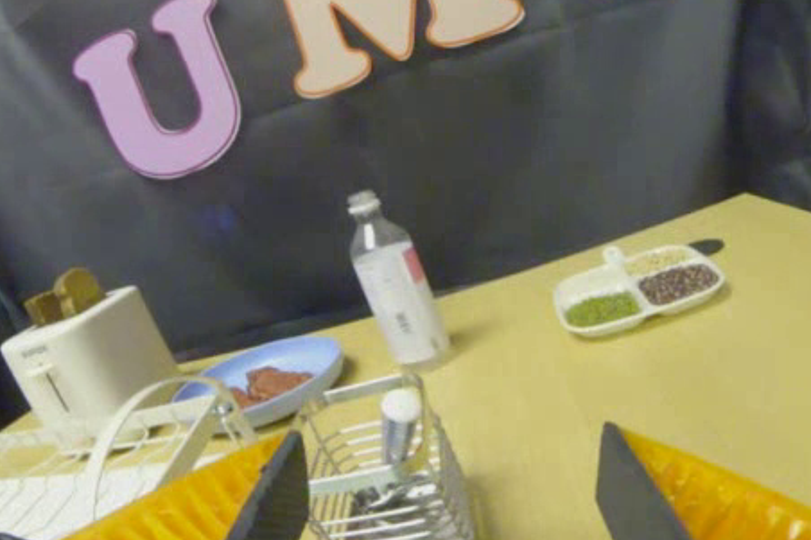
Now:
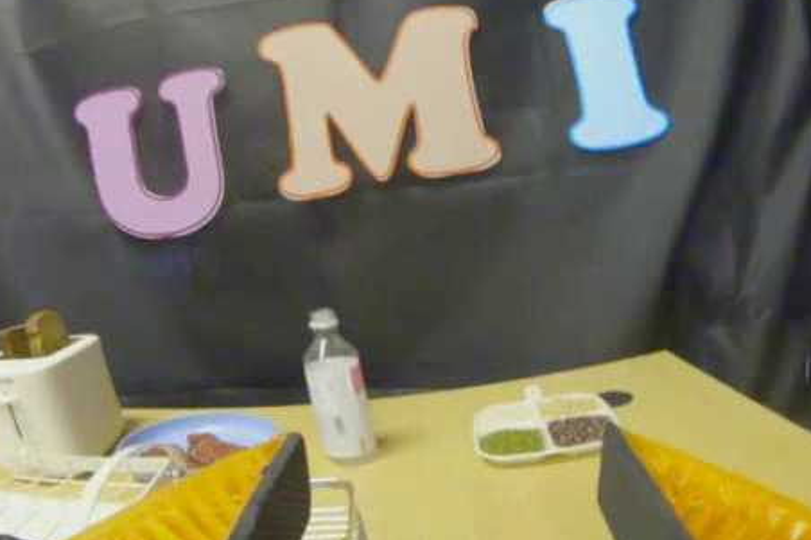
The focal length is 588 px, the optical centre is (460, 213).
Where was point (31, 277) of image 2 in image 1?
[62, 242]
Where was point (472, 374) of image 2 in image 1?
[543, 251]
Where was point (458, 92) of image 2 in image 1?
out of view
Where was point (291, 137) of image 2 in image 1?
[298, 34]
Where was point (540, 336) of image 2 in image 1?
[609, 203]
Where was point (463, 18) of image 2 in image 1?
out of view
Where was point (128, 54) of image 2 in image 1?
[113, 0]
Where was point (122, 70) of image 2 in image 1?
[112, 17]
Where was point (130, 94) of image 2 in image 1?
[124, 36]
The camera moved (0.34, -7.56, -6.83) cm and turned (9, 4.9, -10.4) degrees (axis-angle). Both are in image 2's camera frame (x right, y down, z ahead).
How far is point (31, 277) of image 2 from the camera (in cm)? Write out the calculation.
Same point in image 1: (62, 242)
Lens distortion: too large to triangulate
Depth by eye ≈ 86.9 cm
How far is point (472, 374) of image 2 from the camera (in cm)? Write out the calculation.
Same point in image 1: (543, 251)
Lens distortion: too large to triangulate
Depth by eye ≈ 90.1 cm
